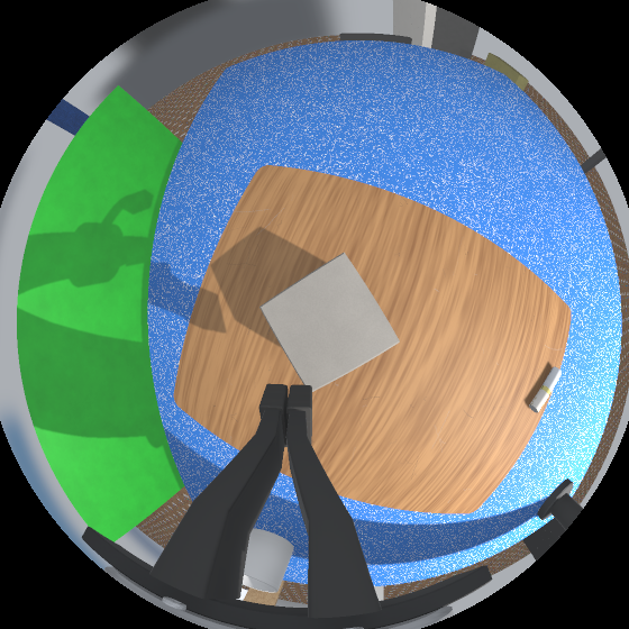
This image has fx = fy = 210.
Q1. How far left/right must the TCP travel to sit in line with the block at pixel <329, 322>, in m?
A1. Right by 0.019 m.

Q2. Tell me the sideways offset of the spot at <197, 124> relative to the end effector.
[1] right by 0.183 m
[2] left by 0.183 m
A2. 2

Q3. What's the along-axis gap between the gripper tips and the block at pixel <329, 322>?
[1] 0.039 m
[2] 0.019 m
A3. 2

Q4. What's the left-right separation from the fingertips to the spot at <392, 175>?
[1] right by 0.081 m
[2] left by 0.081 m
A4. 1

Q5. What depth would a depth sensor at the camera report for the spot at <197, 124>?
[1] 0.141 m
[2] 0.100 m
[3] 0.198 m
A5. 3

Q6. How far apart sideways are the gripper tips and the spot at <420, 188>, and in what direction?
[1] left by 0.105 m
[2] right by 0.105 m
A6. 2

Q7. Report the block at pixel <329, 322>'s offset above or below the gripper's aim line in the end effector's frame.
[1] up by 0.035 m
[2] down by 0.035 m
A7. 1

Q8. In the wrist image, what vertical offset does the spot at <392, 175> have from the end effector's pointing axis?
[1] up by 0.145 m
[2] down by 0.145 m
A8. 1

